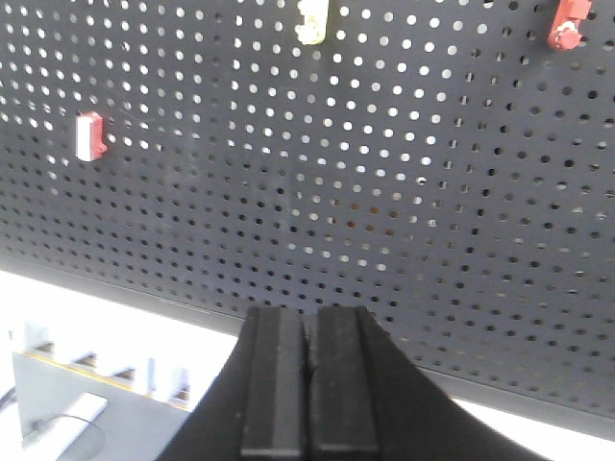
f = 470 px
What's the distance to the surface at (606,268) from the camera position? approximately 353 millimetres
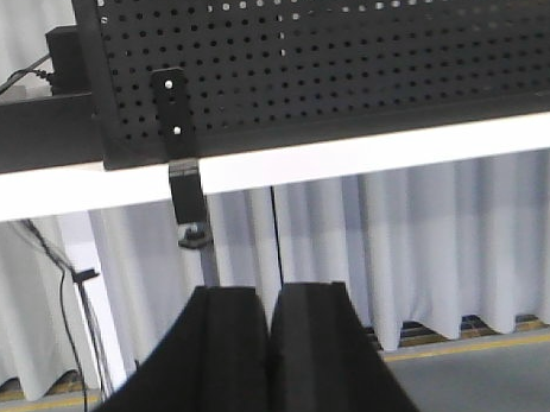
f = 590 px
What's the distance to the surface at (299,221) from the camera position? approximately 1381 millimetres
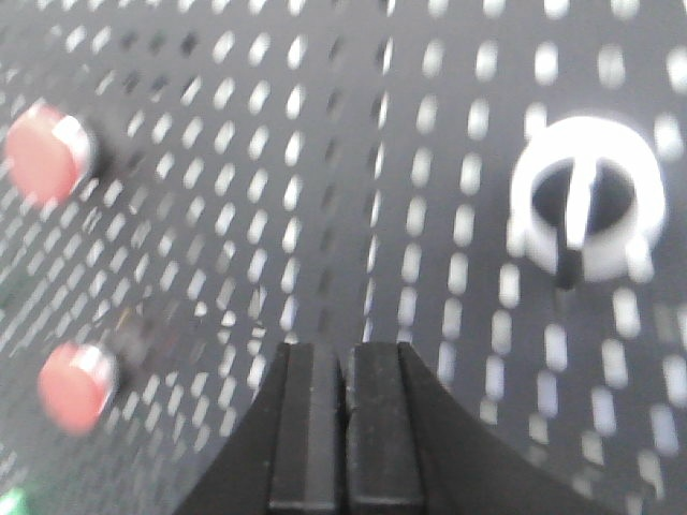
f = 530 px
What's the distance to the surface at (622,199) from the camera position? approximately 156 millimetres
